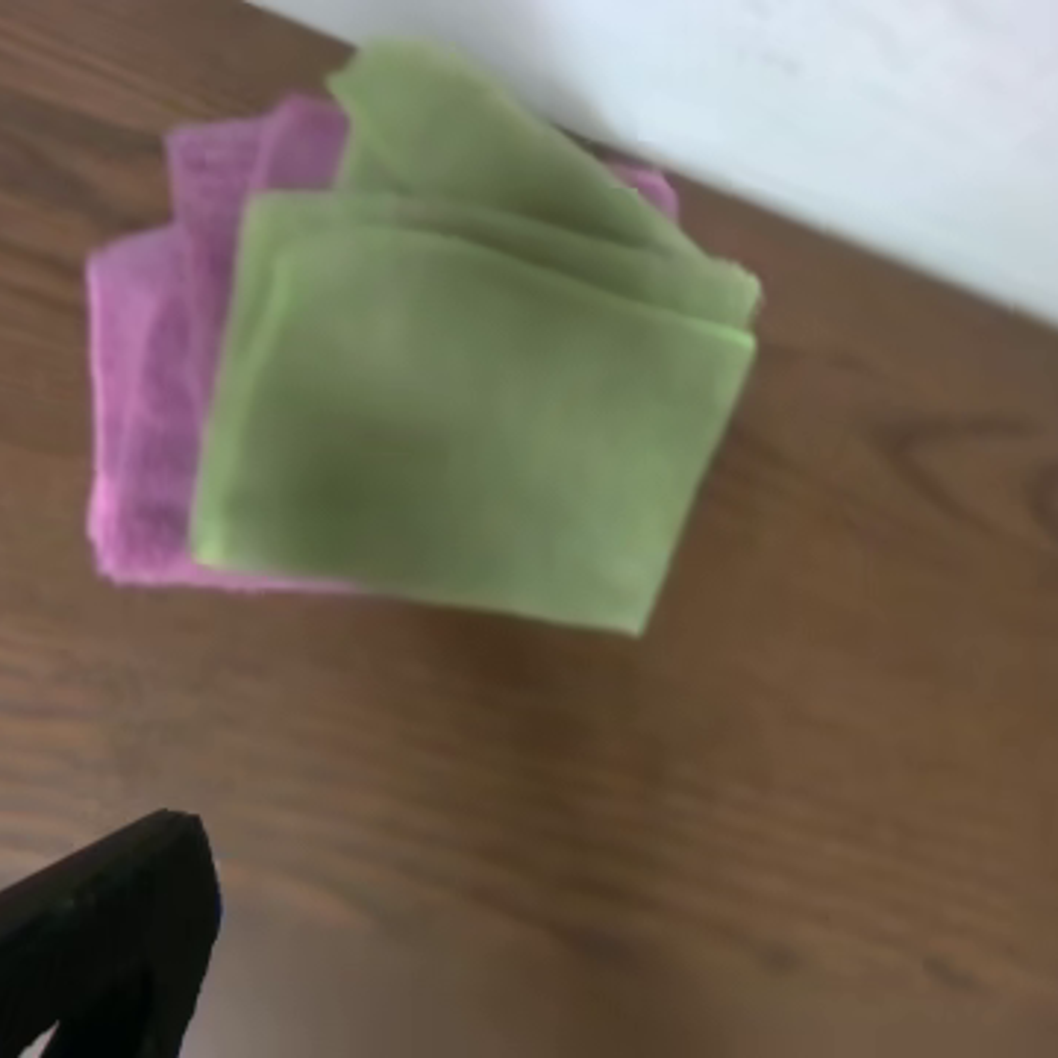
**For this image, determine the depth of the lime-green cloth at pixel (492, 342). Use inches. Digits only.**
11

**Find the true width of the lime-green cloth at pixel (492, 342). Use inches. Digits only.**
6

